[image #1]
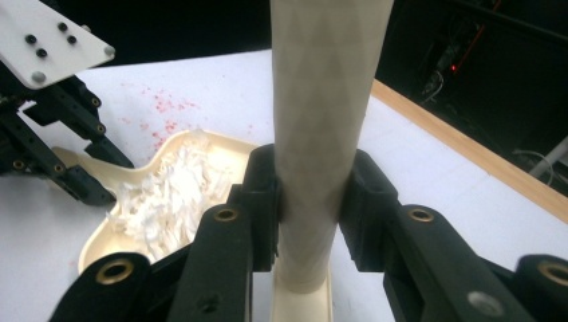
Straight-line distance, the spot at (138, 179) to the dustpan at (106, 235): 5.5 cm.
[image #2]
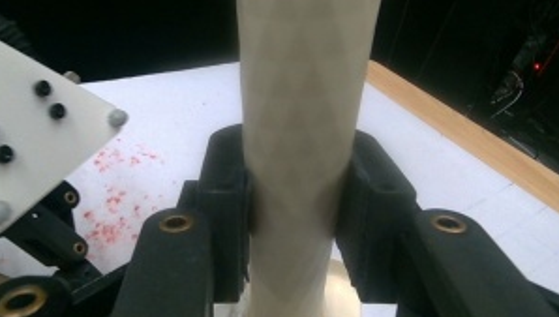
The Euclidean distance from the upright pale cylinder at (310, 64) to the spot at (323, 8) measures 0.9 cm.
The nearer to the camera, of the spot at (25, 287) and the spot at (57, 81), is the spot at (25, 287).
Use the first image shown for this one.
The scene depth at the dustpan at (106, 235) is 21.0 cm.
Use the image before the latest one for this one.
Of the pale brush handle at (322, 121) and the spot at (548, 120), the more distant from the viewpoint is the spot at (548, 120).
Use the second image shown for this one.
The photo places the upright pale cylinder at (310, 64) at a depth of 6.6 cm.
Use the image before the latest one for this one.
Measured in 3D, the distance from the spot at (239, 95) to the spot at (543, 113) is 159.1 cm.
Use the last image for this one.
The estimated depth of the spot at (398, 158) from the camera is 36.9 cm.
